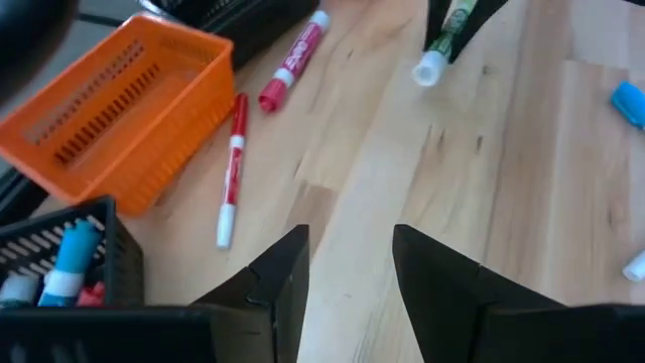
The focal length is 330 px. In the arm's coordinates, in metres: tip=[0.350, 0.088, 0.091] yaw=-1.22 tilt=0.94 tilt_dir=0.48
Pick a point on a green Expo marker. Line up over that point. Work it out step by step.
Green Expo marker: at (428, 70)
Spot straight below the gripper: (371, 308)
Error right in the image ≈ 0.054 m
Error up in the image ≈ 0.146 m
Image right, in the arm's axes = (cos(yaw), sin(yaw)) = (cos(-1.22), sin(-1.22)) = (0.344, -0.939)
Image up, in the arm's axes = (-sin(yaw), cos(yaw)) = (0.939, 0.344)
Move = error right × image right + error up × image up = 0.054 × (0.344, -0.939) + 0.146 × (0.939, 0.344) = (0.156, 0.000) m
Target = tip + move = (0.350, 0.088) + (0.156, 0.000) = (0.506, 0.088) m
Length of the move = √(0.156² + 0.000²) = 0.156 m
Lined up already (within 0.02 m)? 0.156 ≥ 0.02, so no
